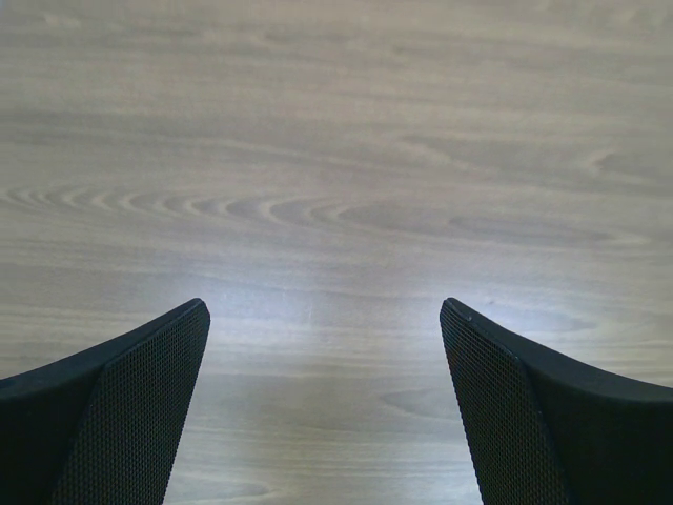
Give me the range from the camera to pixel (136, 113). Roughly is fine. It's 35 cm away.
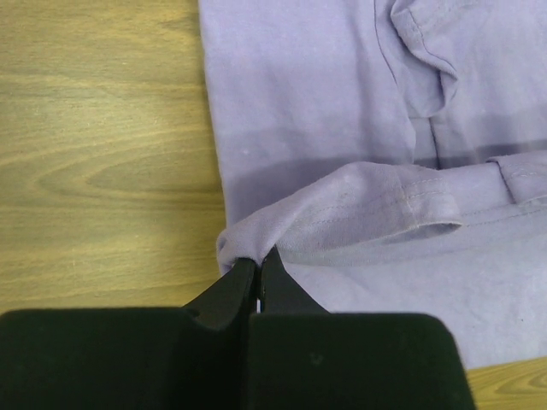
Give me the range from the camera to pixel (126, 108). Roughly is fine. It's 17 cm away.
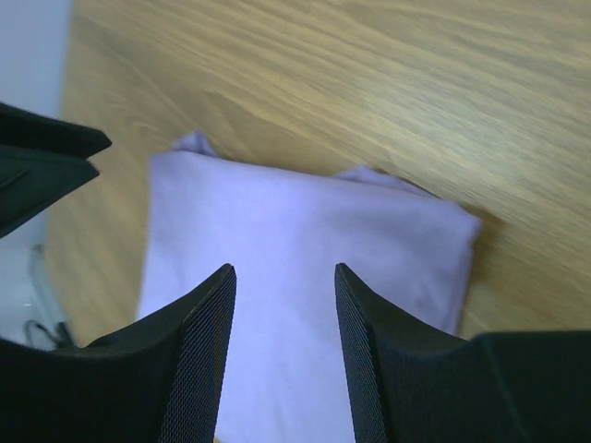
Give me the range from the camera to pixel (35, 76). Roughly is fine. It's 55 cm away.
